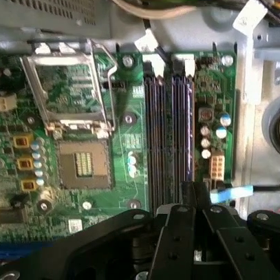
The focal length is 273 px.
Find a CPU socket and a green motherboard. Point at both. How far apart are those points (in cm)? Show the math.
CPU socket: at (82, 163), depth ≈ 21.6 cm
Green motherboard: at (130, 176), depth ≈ 22.0 cm
Gap across the image ≈ 3.9 cm
Depth gap = 22.0 - 21.6 = 0.4 cm
Total distance = √(gap across the image² + depth gap²) = √(3.9² + 0.4²) = 3.9 cm
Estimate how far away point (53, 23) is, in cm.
10.4
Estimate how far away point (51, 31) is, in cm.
10.2
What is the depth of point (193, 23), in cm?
19.9
